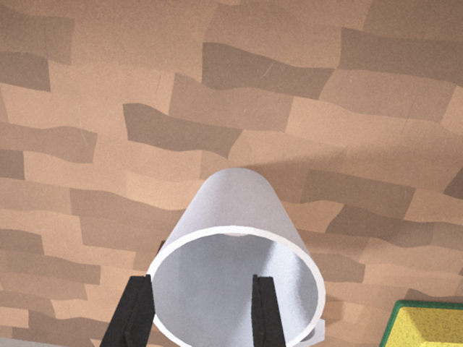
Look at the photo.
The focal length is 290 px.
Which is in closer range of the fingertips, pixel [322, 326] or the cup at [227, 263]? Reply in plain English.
The cup at [227, 263] is the closer one.
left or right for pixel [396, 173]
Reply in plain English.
From what I can see, right.
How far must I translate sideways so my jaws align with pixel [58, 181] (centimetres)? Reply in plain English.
From here, 11.0 cm left.
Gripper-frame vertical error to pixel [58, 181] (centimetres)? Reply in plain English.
0.6 cm up relative to the gripper axis.
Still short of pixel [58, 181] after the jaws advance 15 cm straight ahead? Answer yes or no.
No.
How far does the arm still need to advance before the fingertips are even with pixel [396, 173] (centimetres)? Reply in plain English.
8.8 cm along the approach axis.
